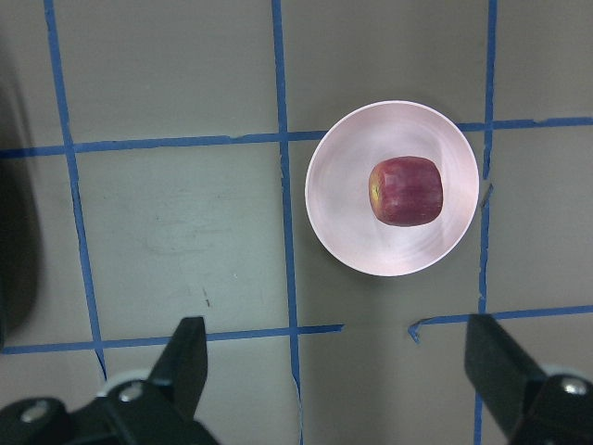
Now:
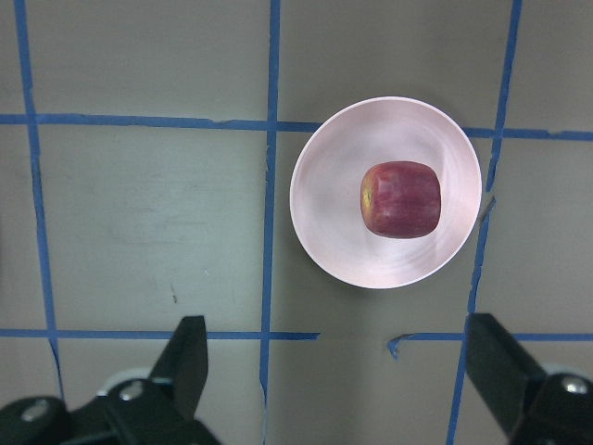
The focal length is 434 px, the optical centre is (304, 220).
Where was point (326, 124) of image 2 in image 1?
[332, 131]
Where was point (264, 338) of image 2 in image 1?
[293, 334]
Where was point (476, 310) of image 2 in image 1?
[487, 292]
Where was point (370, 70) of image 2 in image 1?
[367, 79]
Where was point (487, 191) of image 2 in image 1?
[485, 179]
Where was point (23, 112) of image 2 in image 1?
[62, 143]
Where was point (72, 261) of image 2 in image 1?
[112, 276]
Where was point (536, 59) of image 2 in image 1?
[515, 56]
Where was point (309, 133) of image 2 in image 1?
[318, 140]
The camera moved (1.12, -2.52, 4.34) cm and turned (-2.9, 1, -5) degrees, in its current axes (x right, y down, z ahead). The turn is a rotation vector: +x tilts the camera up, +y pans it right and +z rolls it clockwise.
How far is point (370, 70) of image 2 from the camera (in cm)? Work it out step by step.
In image 1: (367, 79)
Lens distortion: small
Without the rotation = (367, 79) rotated by (2.9, -1, 5) degrees = (374, 61)
Disparity in y = 61 − 70 = -9 px, too small to triangulate
Estimated depth ≈ 43.3 cm
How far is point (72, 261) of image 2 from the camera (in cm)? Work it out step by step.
In image 1: (112, 276)
Lens distortion: small
Without the rotation = (112, 276) rotated by (2.9, -1, 5) degrees = (101, 237)
Disparity in x = 101 − 72 = 29 px
Pixels from centre = 101 − 304 = -203 px
Depth = (focal length × move right − pixels from centre × move ahead) ÷ disparity = (434 × 1.12 − (-203) × 4.34) ÷ 29 = (486.08 − (-881.02)) ÷ 29 = 1367.1 ÷ 29 = 47.1 cm
